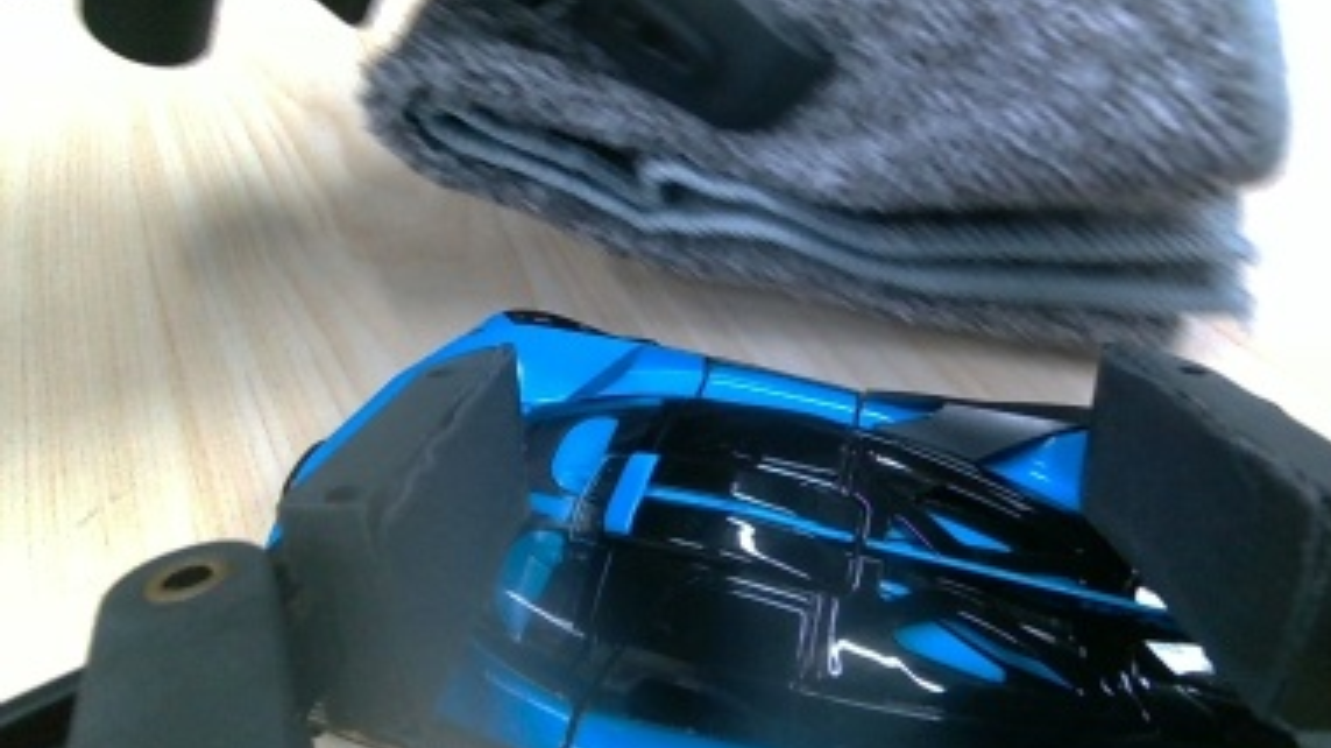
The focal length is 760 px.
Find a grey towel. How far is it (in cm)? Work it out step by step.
Location: (990, 190)
Endpoints: (379, 136), (1283, 136)
Apparent span = 1283 - 379 = 904 px
True span ≈ 14.5 cm
Depth = focal length * true span / apparent span = 760 * 14.5 / 904 = 12.2 cm
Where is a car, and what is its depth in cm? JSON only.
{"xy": [815, 585], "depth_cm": 8.8}
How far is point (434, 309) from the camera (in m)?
0.165
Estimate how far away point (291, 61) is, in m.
0.236
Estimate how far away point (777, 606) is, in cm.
8.7
